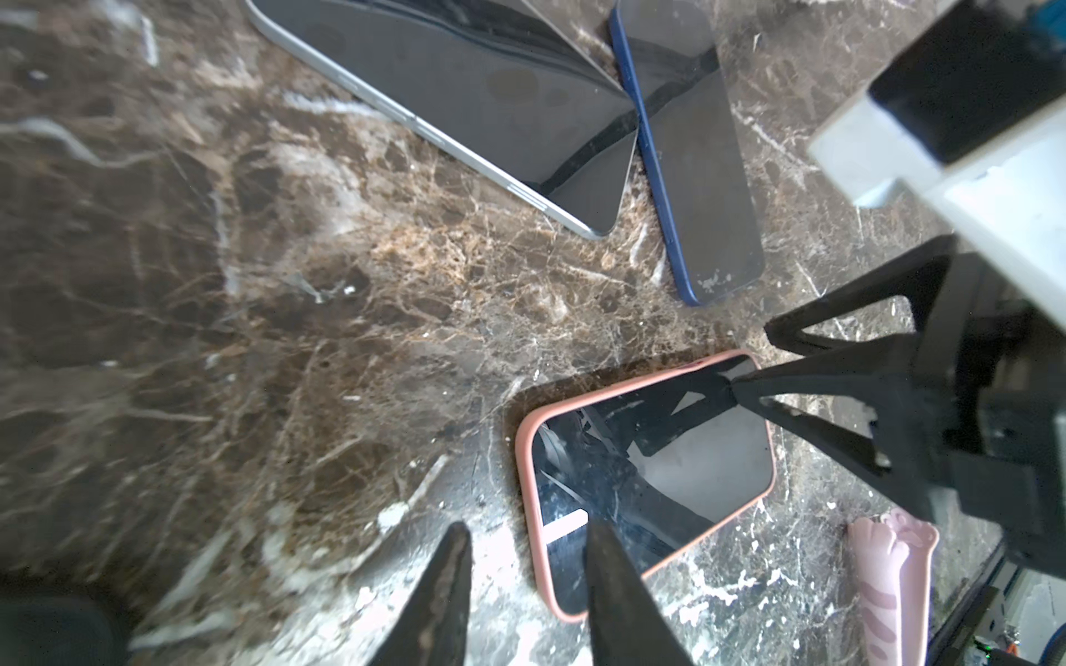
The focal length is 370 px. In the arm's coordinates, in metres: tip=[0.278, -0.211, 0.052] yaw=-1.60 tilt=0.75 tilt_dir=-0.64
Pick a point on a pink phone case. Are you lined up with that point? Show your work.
Pink phone case: pixel (526, 463)
Spot straight below the gripper: (465, 501)
Gap right in the image ≈ 0.020 m
Gap up in the image ≈ 0.013 m
Image right, in the arm's axes = (cos(yaw), sin(yaw)) = (cos(-1.60), sin(-1.60)) = (-0.029, -1.000)
Image up, in the arm's axes = (-sin(yaw), cos(yaw)) = (1.000, -0.029)
Move = gap right × image right + gap up × image up = 0.020 × (-0.029, -1.000) + 0.013 × (1.000, -0.029) = (0.012, -0.020) m
New position = tip + move = (0.278, -0.211) + (0.012, -0.020) = (0.290, -0.231) m
Distance to move = √(0.012² + (-0.020)²) = 0.023 m
Lined up (within 0.02 m)? 0.023 ≥ 0.02, so no
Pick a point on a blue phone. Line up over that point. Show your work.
Blue phone: pixel (692, 174)
Spot straight below the gripper: (465, 501)
Gap right in the image ≈ 0.116 m
Gap up in the image ≈ 0.139 m
Image right, in the arm's axes = (cos(yaw), sin(yaw)) = (cos(-1.60), sin(-1.60)) = (-0.029, -1.000)
Image up, in the arm's axes = (-sin(yaw), cos(yaw)) = (1.000, -0.029)
Move = gap right × image right + gap up × image up = 0.116 × (-0.029, -1.000) + 0.139 × (1.000, -0.029) = (0.136, -0.120) m
New position = tip + move = (0.278, -0.211) + (0.136, -0.120) = (0.414, -0.331) m
Distance to move = √(0.136² + (-0.120)²) = 0.181 m
Lined up already (within 0.02 m)? 0.181 ≥ 0.02, so no
